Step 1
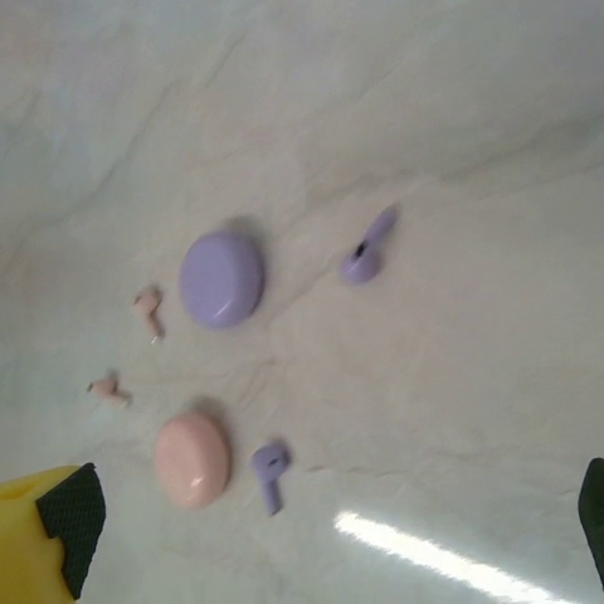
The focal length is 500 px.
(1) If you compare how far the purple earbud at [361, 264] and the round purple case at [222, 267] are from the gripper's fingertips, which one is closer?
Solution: the purple earbud
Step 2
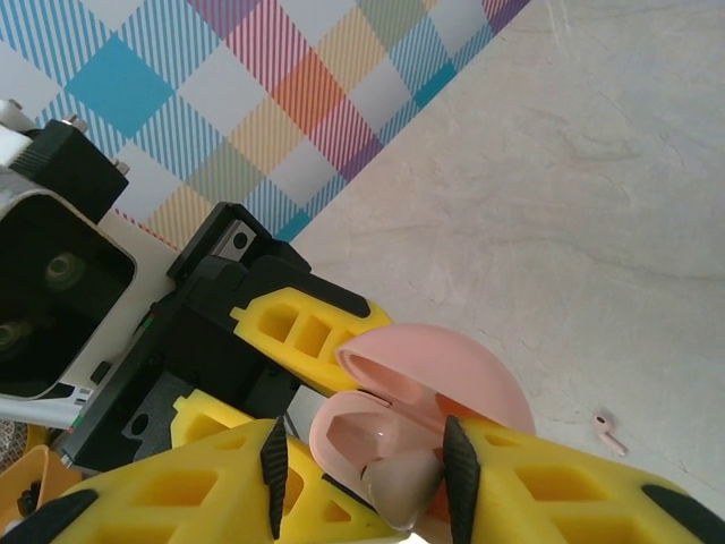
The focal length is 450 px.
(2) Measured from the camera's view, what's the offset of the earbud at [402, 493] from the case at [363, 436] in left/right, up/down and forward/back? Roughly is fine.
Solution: right: 8mm, down: 6mm, back: 14mm
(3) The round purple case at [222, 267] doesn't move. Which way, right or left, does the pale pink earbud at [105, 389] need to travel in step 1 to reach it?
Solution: right
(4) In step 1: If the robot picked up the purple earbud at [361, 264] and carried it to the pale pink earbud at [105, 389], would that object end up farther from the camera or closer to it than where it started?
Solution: farther
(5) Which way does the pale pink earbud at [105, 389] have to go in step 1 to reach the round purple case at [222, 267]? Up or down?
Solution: up
